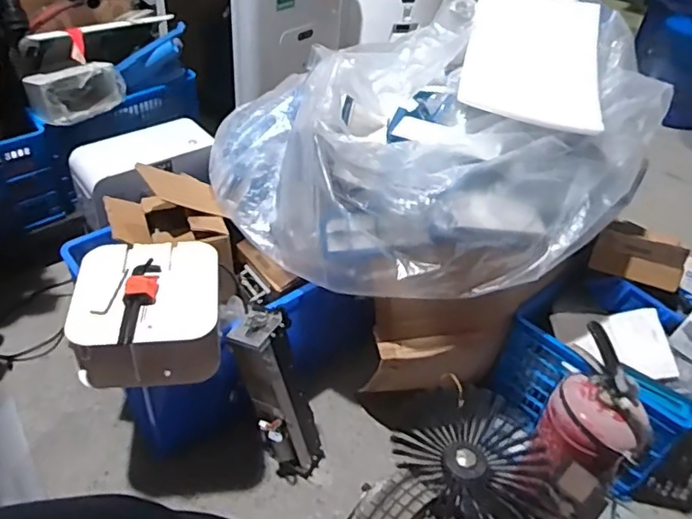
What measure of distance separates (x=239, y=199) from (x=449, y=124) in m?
0.46

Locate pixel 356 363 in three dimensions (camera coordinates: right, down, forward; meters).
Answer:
(0.018, 0.230, 1.305)

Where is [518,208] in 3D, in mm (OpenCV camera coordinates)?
(300, -91, 1051)

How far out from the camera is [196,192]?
1.22 meters

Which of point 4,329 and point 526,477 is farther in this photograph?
point 4,329

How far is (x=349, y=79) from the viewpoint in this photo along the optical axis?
39.93 inches

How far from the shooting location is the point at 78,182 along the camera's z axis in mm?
1394

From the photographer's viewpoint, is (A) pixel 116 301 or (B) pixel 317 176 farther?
(B) pixel 317 176

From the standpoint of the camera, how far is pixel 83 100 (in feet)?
4.82

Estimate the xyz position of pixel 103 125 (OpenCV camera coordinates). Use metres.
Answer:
(-0.660, -0.362, 1.479)

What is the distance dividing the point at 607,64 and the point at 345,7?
1050 mm

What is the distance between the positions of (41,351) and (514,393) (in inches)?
42.87

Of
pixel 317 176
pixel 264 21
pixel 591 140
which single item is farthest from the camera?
pixel 264 21

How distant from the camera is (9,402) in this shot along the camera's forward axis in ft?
3.93

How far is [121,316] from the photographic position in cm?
90.6

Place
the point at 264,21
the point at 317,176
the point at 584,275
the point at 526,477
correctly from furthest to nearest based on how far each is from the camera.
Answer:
1. the point at 264,21
2. the point at 584,275
3. the point at 317,176
4. the point at 526,477

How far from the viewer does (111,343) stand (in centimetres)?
85.8

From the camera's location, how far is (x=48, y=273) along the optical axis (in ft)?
4.99

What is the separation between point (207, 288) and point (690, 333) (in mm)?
932

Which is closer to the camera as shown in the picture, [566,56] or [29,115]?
[566,56]

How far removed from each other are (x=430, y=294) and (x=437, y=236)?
117mm

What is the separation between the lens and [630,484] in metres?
1.18

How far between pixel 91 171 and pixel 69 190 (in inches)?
6.14
